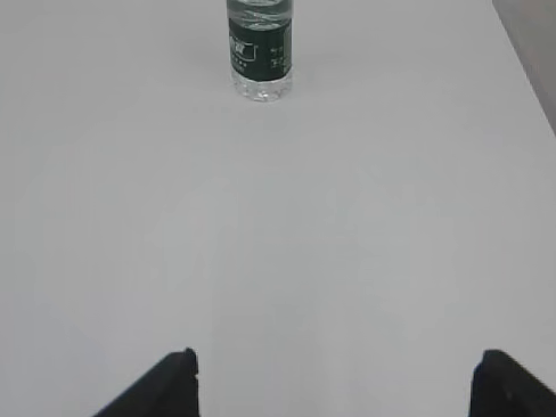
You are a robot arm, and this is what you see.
To center the bottle @ (260,23) on the gripper's axis, what sideways and vertical motion is required?
Options: left 2.1 inches and down 2.1 inches | right 2.1 inches and up 2.1 inches | left 2.1 inches and up 2.1 inches | right 2.1 inches and down 2.1 inches
left 2.1 inches and up 2.1 inches
If we only count the gripper's forward direction, how far is the bottle @ (260,23) from the fingertips?
Options: 27.8 inches | 17.1 inches
17.1 inches
